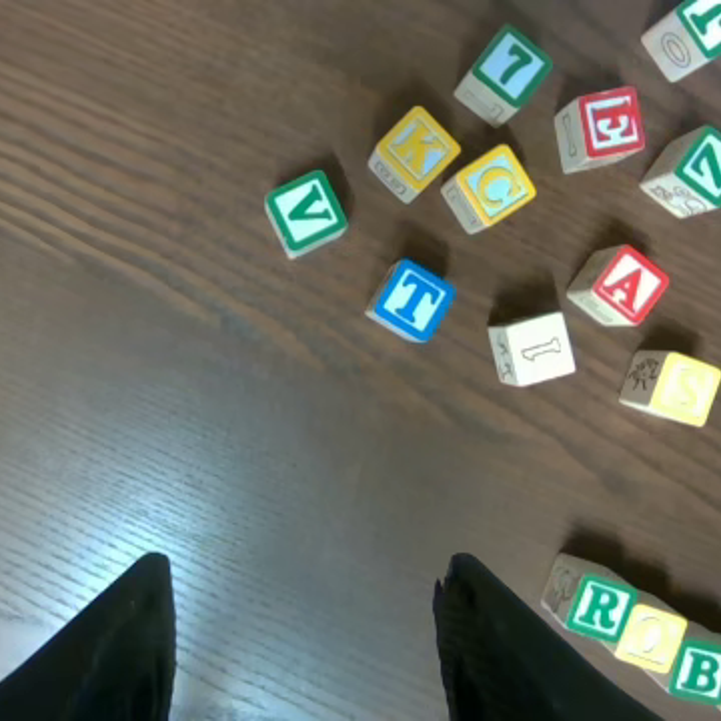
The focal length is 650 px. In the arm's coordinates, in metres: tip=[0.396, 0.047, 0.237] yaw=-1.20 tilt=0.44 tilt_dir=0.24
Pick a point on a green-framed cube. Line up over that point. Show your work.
Green-framed cube: at (303, 207)
Where the gripper would land: (270, 416)
Gap right in the picture: about 0.014 m
Gap up in the picture: about 0.101 m
Picture right, in the arm's axes = (cos(yaw), sin(yaw)) = (cos(-1.20), sin(-1.20)) = (0.362, -0.932)
Picture up, in the arm's axes = (-sin(yaw), cos(yaw)) = (0.932, 0.362)
Move = gap right * picture right + gap up * picture up = 0.014 * (0.362, -0.932) + 0.101 * (0.932, 0.362) = (0.099, 0.024) m
Goal = tip + move = (0.396, 0.047) + (0.099, 0.024) = (0.495, 0.071) m
Distance to move = sqrt(0.099^2 + 0.024^2) = 0.102 m
Lined up already (within 0.02 m)? 0.102 >= 0.02, so no
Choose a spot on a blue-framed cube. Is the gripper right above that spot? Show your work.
Blue-framed cube: at (409, 307)
Where the gripper would land: (270, 416)
Gap right in the picture: about 0.064 m
Gap up in the picture: about 0.055 m
Picture right, in the arm's axes = (cos(yaw), sin(yaw)) = (cos(-1.20), sin(-1.20)) = (0.362, -0.932)
Picture up, in the arm's axes = (-sin(yaw), cos(yaw)) = (0.932, 0.362)
Move = gap right * picture right + gap up * picture up = 0.064 * (0.362, -0.932) + 0.055 * (0.932, 0.362) = (0.074, -0.040) m
Goal = tip + move = (0.396, 0.047) + (0.074, -0.040) = (0.470, 0.007) m
Distance to move = sqrt(0.074^2 + (-0.040)^2) = 0.084 m
Lined up (within 0.02 m)? 0.084 >= 0.02, so no
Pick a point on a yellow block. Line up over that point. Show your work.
Yellow block: at (653, 631)
Where the gripper would land: (270, 416)
Gap right in the picture: about 0.191 m
Gap up in the picture: about -0.103 m
Picture right, in the arm's axes = (cos(yaw), sin(yaw)) = (cos(-1.20), sin(-1.20)) = (0.362, -0.932)
Picture up, in the arm's axes = (-sin(yaw), cos(yaw)) = (0.932, 0.362)
Move = gap right * picture right + gap up * picture up = 0.191 * (0.362, -0.932) + (-0.103) * (0.932, 0.362) = (-0.027, -0.215) m
Goal = tip + move = (0.396, 0.047) + (-0.027, -0.215) = (0.369, -0.168) m
Distance to move = sqrt((-0.027)^2 + (-0.215)^2) = 0.217 m
Lined up already (within 0.02 m)? 0.217 >= 0.02, so no
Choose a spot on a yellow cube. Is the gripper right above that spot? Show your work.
Yellow cube: at (419, 149)
Where the gripper would land: (270, 416)
Gap right in the picture: about 0.067 m
Gap up in the picture: about 0.129 m
Picture right, in the arm's axes = (cos(yaw), sin(yaw)) = (cos(-1.20), sin(-1.20)) = (0.362, -0.932)
Picture up, in the arm's axes = (-sin(yaw), cos(yaw)) = (0.932, 0.362)
Move = gap right * picture right + gap up * picture up = 0.067 * (0.362, -0.932) + 0.129 * (0.932, 0.362) = (0.144, -0.016) m
Goal = tip + move = (0.396, 0.047) + (0.144, -0.016) = (0.540, 0.031) m
Distance to move = sqrt(0.144^2 + (-0.016)^2) = 0.145 m
Lined up (within 0.02 m)? 0.145 >= 0.02, so no
